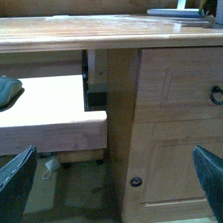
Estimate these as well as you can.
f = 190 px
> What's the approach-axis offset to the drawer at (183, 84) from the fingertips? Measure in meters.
0.347 meters
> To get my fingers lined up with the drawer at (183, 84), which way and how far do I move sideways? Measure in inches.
7.7 inches to the right
